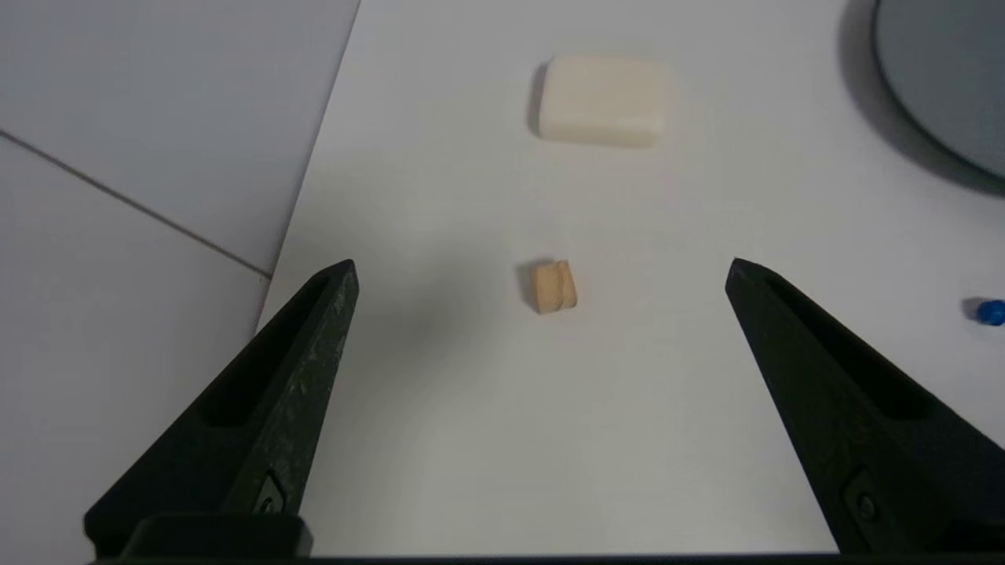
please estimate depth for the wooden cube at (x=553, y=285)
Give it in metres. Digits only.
0.312
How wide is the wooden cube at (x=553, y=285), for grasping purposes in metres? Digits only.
0.024
